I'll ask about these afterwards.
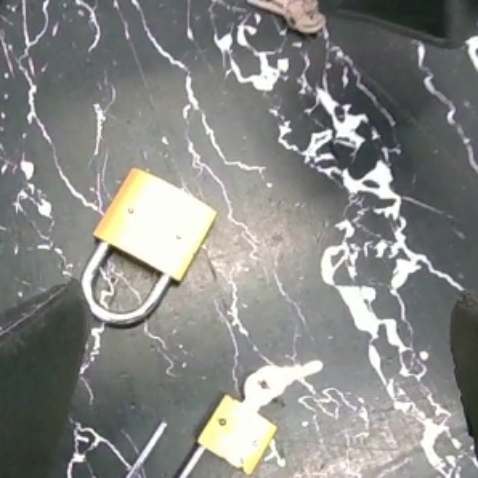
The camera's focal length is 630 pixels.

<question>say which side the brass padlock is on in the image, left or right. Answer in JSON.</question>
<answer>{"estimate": "left"}</answer>
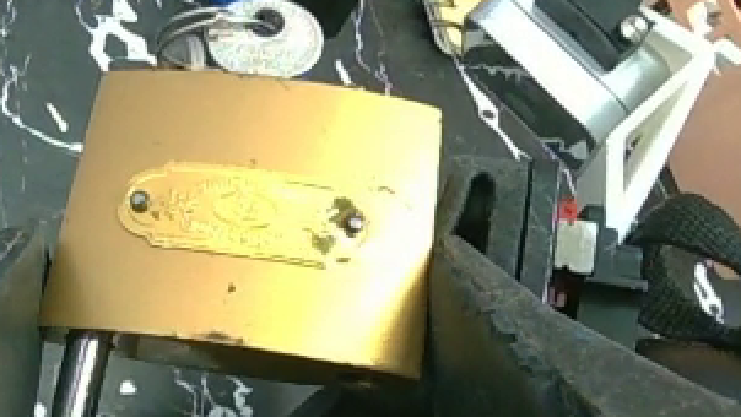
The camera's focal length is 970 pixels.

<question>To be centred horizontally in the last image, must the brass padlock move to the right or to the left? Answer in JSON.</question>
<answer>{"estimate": "right"}</answer>
